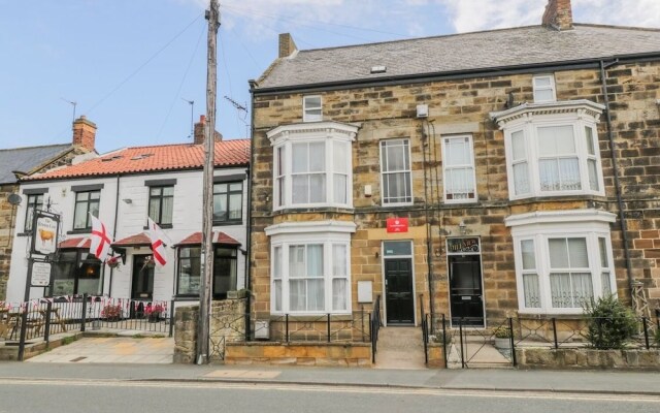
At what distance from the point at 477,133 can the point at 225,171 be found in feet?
35.0

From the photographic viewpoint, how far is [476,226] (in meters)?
14.9

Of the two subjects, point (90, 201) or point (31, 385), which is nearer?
point (31, 385)

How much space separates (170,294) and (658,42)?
20802 mm

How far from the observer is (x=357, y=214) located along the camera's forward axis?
15680mm

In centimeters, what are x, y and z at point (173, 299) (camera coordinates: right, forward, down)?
(-625, 1809, 373)

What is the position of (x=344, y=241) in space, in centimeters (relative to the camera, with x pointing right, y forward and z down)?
(51, 1536, 117)

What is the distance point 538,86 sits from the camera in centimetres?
1541

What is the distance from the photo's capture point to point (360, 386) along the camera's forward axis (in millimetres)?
9281

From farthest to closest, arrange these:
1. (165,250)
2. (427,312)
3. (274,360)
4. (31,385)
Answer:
(165,250), (427,312), (274,360), (31,385)

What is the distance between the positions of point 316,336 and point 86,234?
12.9 metres

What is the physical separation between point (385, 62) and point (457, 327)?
10.6 metres

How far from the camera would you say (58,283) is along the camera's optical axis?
20.8m

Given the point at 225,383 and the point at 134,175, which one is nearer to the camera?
the point at 225,383

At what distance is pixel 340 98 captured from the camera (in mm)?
16500

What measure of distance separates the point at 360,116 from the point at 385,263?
17.5ft

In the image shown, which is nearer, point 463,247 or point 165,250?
point 463,247

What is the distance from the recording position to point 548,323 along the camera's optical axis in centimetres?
1341

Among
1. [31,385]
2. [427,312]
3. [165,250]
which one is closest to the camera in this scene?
[31,385]

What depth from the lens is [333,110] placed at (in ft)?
54.0

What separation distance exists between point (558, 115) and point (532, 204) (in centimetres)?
300

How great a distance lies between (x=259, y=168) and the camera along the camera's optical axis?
54.1 feet

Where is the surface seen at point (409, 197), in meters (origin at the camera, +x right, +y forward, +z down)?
(2.77, 15.66, -0.30)
